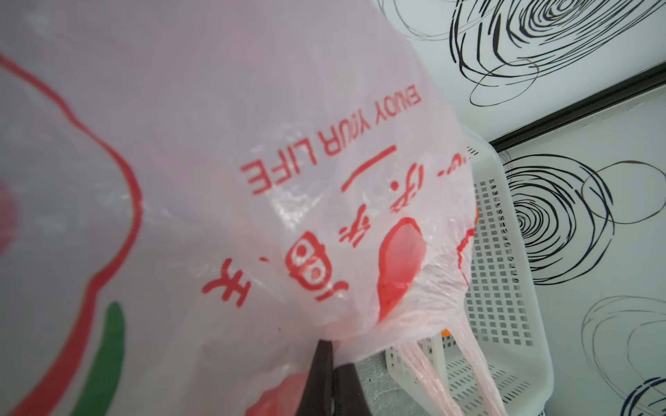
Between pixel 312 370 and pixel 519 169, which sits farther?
pixel 519 169

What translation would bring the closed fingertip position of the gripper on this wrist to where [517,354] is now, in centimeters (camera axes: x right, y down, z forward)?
(27.8, 15.1, 25.1)

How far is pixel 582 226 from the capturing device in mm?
528

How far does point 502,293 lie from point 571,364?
0.37m

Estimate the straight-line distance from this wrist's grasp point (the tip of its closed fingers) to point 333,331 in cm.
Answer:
2.4

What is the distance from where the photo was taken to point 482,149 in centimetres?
39.0

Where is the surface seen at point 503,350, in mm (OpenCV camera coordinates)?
(267, 203, 359)

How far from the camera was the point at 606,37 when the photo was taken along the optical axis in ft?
1.28

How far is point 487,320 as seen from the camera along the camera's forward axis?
381 mm

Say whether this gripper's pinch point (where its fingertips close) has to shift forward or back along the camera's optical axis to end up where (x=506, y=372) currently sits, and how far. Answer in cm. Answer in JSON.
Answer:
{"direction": "forward", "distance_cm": 23.6}

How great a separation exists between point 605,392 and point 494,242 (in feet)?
1.41

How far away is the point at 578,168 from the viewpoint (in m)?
0.54

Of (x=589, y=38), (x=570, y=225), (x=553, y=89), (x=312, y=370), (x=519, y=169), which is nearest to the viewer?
(x=312, y=370)

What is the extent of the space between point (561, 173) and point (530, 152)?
0.284 feet

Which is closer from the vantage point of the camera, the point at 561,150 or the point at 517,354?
the point at 517,354

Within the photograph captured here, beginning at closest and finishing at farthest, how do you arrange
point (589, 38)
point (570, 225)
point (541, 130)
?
point (589, 38) → point (570, 225) → point (541, 130)

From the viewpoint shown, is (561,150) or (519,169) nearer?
(561,150)

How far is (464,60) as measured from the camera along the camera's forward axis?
1.370ft

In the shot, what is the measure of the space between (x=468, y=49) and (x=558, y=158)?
0.40 meters

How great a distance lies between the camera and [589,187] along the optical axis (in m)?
0.53

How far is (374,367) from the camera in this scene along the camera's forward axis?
0.29m

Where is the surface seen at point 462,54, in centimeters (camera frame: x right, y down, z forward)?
(23.1, -25.5, 40.6)

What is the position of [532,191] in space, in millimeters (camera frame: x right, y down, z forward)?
(529, -46, 608)

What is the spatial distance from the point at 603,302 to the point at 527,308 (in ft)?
1.06

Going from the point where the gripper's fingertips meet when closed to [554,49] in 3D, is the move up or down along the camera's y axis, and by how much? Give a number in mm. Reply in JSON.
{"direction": "up", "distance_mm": 315}

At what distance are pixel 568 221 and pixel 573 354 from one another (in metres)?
0.28

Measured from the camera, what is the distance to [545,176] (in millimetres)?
590
